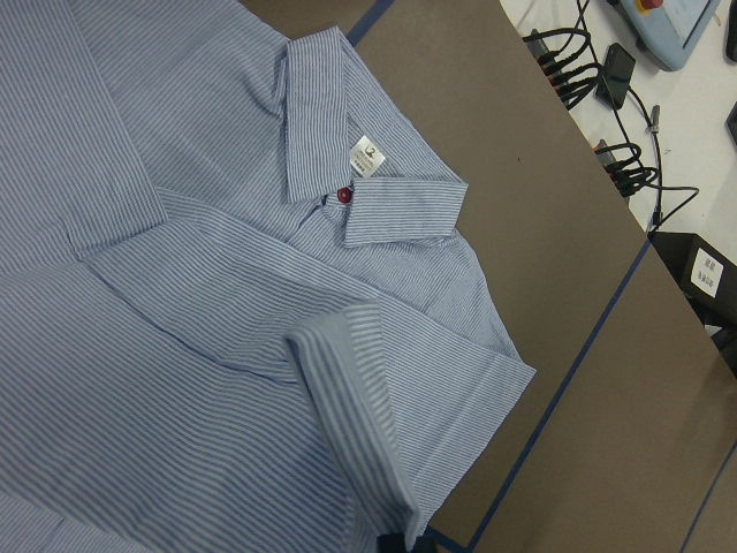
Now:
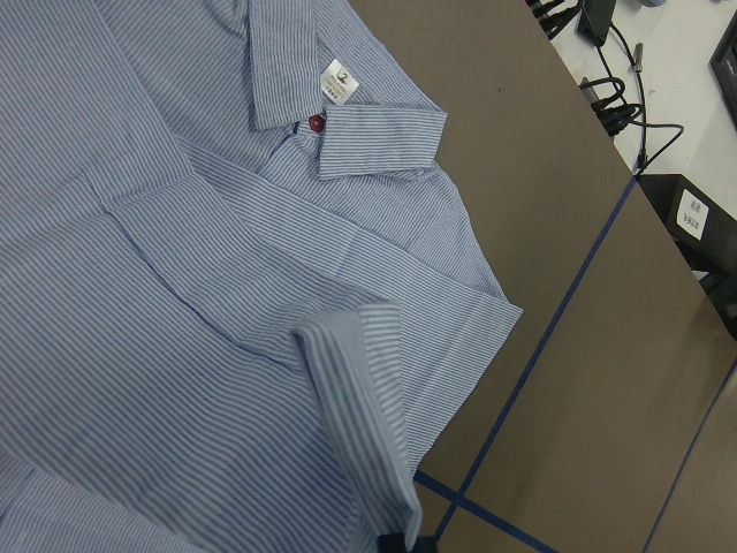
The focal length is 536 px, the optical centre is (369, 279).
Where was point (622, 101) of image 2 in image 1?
[638, 164]
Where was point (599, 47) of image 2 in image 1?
[616, 111]
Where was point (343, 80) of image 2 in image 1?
[371, 154]
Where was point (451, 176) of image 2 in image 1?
[471, 243]
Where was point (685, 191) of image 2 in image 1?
[700, 250]
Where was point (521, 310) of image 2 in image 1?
[534, 370]
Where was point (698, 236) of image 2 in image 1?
[712, 294]
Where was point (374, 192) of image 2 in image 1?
[396, 258]
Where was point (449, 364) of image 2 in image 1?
[462, 423]
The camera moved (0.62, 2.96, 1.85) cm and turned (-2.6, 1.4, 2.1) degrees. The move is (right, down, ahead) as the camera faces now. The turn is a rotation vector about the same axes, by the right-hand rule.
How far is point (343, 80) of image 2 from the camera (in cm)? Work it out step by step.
In image 1: (371, 154)
Lens distortion: small
Corrected for the turn = (371, 154) rotated by (2.6, -1.4, -2.1) degrees = (353, 128)
Disparity in y = 128 - 80 = 48 px
Pixels from centre = 128 - 279 = -151 px
Depth = (focal length * move down - pixels from centre * move ahead) / disparity = (536 * 2.96 - (-151) * 1.85) / 48 = (1586.56 - (-279.35)) / 48 = 1865.91 / 48 = 38.9 cm
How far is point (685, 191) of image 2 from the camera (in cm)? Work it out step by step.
In image 1: (700, 250)
Lens distortion: small
Corrected for the turn = (700, 250) rotated by (2.6, -1.4, -2.1) degrees = (682, 214)
Disparity in y = 214 - 191 = 23 px
Pixels from centre = 214 - 279 = -65 px
Depth = (focal length * move down - pixels from centre * move ahead) / disparity = (536 * 2.96 - (-65) * 1.85) / 23 = (1586.56 - (-120.25)) / 23 = 1706.81 / 23 = 74.2 cm
